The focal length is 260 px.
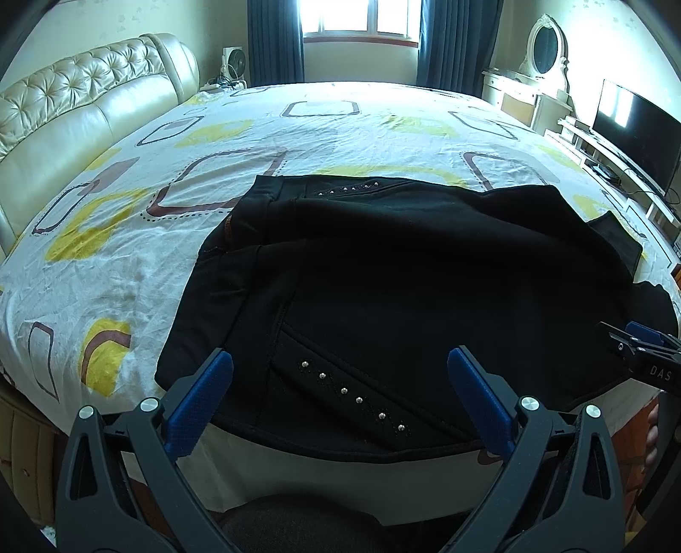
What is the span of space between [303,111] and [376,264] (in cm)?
67.1

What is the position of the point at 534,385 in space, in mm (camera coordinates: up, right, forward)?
(-91, 159, 156)

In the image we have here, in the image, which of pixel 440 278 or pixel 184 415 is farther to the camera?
pixel 440 278

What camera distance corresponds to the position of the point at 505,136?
2.102ft

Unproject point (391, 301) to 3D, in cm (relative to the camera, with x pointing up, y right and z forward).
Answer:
(-2.2, 4.3, 21.3)

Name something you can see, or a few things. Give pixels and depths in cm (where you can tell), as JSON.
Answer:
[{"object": "TV", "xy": [634, 127]}, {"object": "bed", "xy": [127, 255], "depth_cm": 26.3}, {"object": "tufted cream headboard", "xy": [85, 98]}, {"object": "oval mirror", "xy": [544, 46]}]

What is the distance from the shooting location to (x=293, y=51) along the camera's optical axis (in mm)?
1977

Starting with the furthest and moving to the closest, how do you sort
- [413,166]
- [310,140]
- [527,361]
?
[310,140] → [413,166] → [527,361]

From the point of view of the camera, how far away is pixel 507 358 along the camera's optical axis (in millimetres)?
176

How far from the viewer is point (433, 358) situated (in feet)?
0.59

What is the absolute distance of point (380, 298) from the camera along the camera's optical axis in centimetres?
21.5

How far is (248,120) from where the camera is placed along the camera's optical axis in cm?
63.4

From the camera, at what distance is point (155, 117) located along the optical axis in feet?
2.92

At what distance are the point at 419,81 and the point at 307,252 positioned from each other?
10.184 ft

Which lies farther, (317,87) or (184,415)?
(317,87)

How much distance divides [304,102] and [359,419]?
95.4 centimetres

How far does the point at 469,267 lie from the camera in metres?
0.24

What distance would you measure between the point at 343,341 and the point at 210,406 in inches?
4.67
